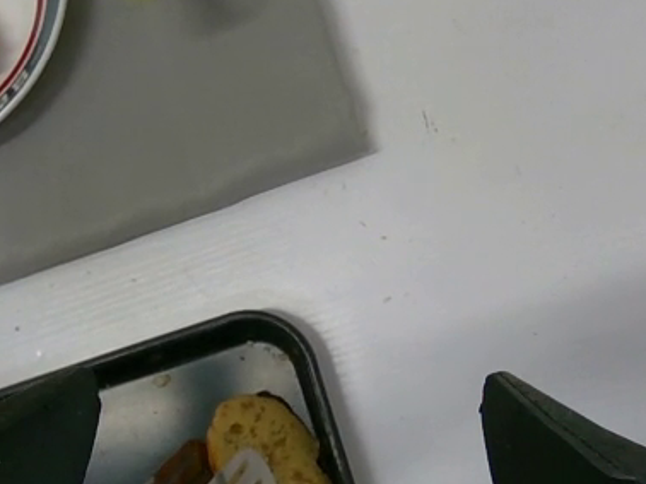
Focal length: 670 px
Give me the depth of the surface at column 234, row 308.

Estimated at 37.9 cm.

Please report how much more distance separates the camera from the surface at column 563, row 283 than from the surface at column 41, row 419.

About 23.7 cm further away.

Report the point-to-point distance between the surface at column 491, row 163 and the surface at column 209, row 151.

Somewhere around 15.6 cm.

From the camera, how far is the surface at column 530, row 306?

That's 35.4 cm.

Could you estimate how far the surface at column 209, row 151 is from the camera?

The camera is 38.4 cm from the surface at column 209, row 151.

